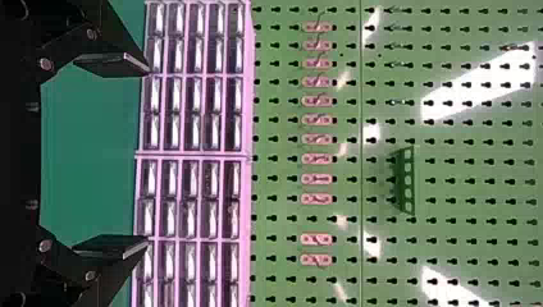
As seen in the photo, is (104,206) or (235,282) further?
(235,282)

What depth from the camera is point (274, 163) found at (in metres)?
0.699

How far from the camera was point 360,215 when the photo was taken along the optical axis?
0.684 metres

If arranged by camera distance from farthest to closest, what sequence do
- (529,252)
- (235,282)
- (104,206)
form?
(529,252) > (235,282) > (104,206)

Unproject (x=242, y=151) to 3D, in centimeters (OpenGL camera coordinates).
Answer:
(-6.0, 0.9, -55.6)

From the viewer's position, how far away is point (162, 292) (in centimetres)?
53.7

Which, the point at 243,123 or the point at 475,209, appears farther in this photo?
the point at 475,209

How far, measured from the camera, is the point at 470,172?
2.252 ft

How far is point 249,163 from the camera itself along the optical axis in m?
0.631

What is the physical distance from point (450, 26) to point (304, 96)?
42.7 centimetres

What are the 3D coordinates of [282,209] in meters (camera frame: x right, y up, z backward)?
(0.024, -0.132, -0.690)

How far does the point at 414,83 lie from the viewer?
2.318 feet

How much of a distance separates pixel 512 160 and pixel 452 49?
0.321 metres

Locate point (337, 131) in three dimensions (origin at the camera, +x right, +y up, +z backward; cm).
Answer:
(16.4, 6.3, -70.2)

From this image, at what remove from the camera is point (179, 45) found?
564 millimetres

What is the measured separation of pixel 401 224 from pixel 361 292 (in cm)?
19.2

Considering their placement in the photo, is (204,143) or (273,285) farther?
(273,285)

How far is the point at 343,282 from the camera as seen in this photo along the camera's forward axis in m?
0.672

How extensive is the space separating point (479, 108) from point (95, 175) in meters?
0.864

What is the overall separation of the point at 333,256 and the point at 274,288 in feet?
0.547

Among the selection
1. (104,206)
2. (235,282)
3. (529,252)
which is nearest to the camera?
(104,206)

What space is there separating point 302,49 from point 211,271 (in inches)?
22.52

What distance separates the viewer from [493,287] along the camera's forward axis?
2.170 feet
